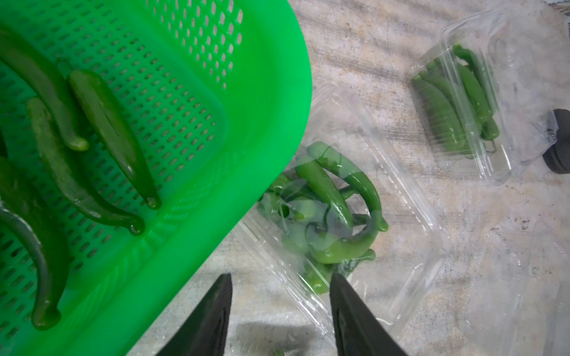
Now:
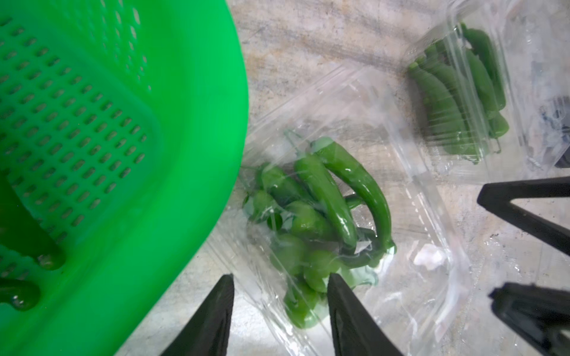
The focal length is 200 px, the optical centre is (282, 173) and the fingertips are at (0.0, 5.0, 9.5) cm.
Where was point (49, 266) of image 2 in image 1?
[153, 206]
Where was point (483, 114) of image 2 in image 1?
[475, 118]
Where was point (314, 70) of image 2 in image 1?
[336, 79]
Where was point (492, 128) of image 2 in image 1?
[486, 131]
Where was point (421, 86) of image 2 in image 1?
[423, 94]
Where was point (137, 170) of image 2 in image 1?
[208, 146]
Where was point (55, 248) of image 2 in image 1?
[156, 195]
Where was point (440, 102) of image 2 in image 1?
[439, 107]
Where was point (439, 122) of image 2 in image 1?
[438, 124]
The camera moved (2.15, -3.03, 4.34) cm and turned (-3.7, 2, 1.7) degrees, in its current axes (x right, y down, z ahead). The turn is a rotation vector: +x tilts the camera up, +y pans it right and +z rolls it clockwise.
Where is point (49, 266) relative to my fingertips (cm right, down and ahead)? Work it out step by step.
In image 1: (153, 206)
Lens distortion: small
Without the rotation = (153, 206) rotated by (3.7, -2, -1.7) degrees = (145, 197)
Shift in x = 145 - 49 = 96 px
Pixels from centre = 145 - 282 = -137 px
Depth = (focal length * move right - pixels from centre * move ahead) / shift = (200 * 2.15 - (-137) * 4.34) / 96 = (430 - (-594.58)) / 96 = 1024.58 / 96 = 10.7 cm
Right of the camera ≈ -12.5 cm
Down from the camera ≈ 4.6 cm
From the fingertips = (right, down, depth) - fingertips = (-12.5, 4.6, 10.7) - (0.0, 5.0, 9.5) = (-12.5, -0.4, 1.2) cm
Would the fingertips close on that exact spot? no
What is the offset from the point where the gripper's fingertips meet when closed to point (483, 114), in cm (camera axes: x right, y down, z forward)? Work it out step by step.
In image 1: (475, 118)
Lens distortion: small
Without the rotation = (475, 118) rotated by (3.7, -2, -1.7) degrees = (464, 100)
Shift in x = 464 - 483 = -19 px
Pixels from centre = 464 - 282 = 182 px
Depth = (focal length * move right - pixels from centre * move ahead) / shift = (200 * 2.15 - 182 * 4.34) / (-19) = (430 - 789.88) / (-19) = -359.88 / (-19) = 18.9 cm
Right of the camera ≈ 19.1 cm
Down from the camera ≈ -5.3 cm
From the fingertips = (right, down, depth) - fingertips = (19.1, -5.3, 18.9) - (0.0, 5.0, 9.5) = (19.1, -10.3, 9.4) cm
Would the fingertips close on that exact spot? no
